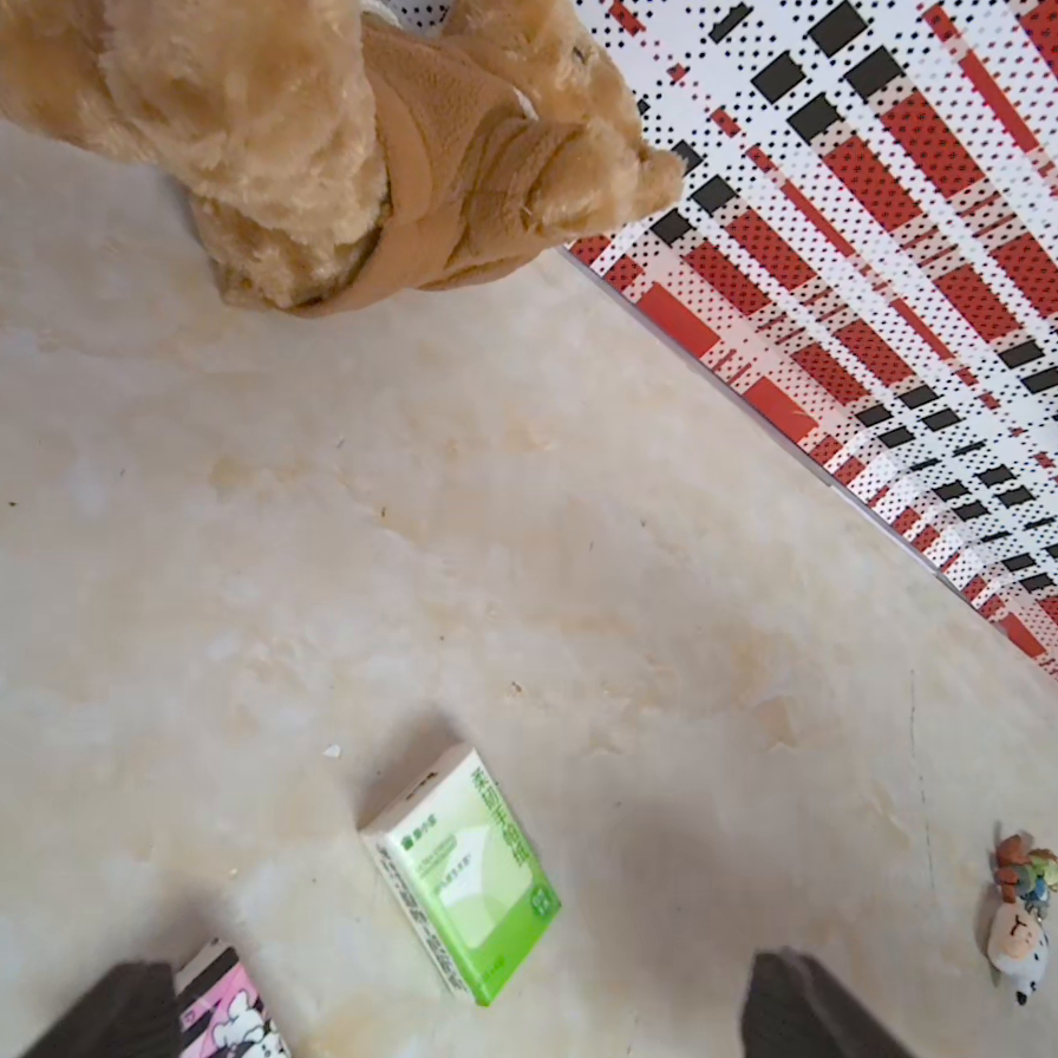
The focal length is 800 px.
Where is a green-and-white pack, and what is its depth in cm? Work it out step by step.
Pixel: (451, 844)
Edges: (414, 786), (518, 965)
Apparent span = √((518 − 414)² + (965 − 786)²) = 207 px
Actual span ≈ 7.5 cm
Depth = focal length × actual span / apparent span = 800 × 7.5 / 207 = 29.0 cm
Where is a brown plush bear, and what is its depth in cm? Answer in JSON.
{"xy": [380, 161], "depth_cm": 27.4}
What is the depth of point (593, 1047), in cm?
34.4
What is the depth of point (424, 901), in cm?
29.1
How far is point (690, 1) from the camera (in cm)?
40.6
